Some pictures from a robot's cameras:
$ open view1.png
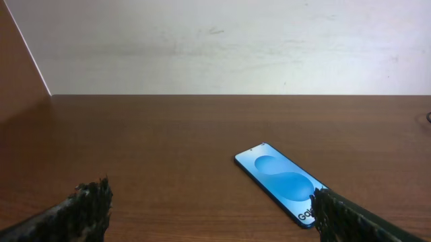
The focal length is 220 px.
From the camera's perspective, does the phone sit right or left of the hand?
right
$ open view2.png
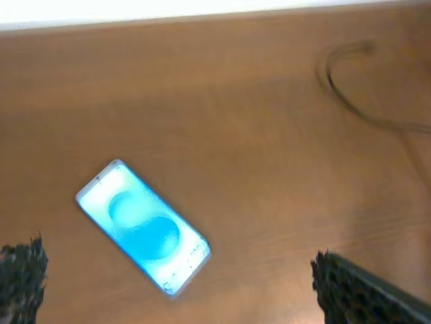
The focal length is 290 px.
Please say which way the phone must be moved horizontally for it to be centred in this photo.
right
